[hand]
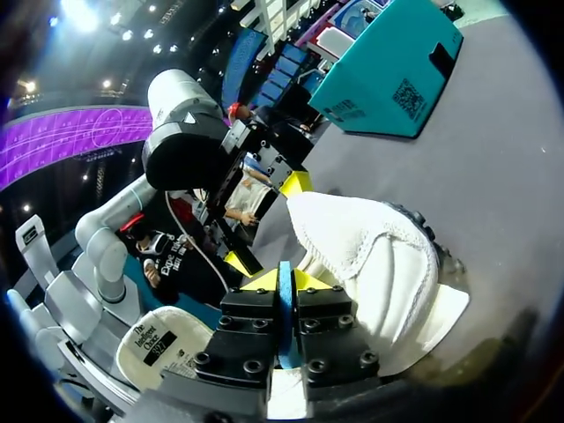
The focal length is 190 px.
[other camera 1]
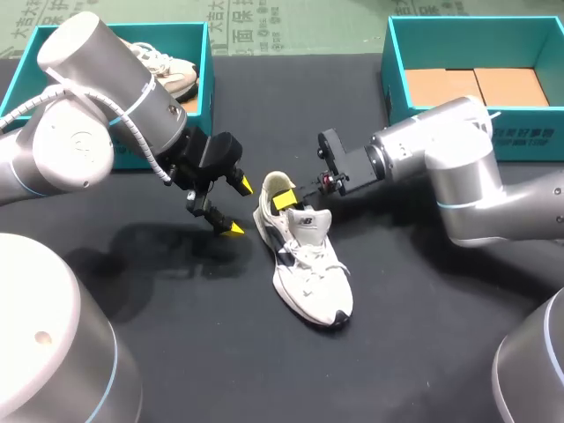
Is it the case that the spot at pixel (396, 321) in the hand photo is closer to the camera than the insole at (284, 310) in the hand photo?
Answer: yes
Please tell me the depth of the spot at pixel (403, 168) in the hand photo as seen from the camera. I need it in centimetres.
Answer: 19.9 cm
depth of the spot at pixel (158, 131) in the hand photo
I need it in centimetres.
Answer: 12.9 cm
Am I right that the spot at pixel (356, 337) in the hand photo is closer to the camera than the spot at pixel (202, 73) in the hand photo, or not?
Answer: yes
